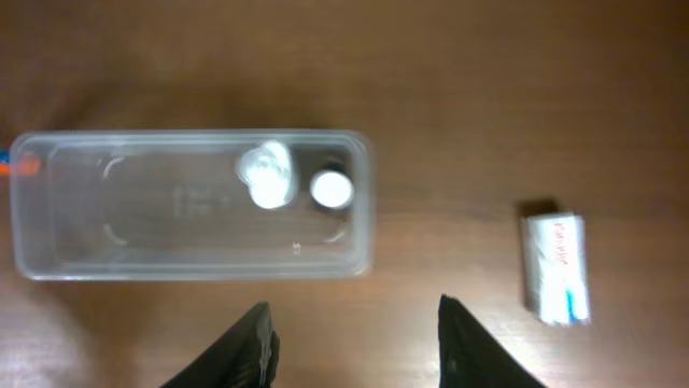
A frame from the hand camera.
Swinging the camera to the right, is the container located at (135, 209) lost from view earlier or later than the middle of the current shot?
Earlier
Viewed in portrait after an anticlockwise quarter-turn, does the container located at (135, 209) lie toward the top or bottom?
Bottom
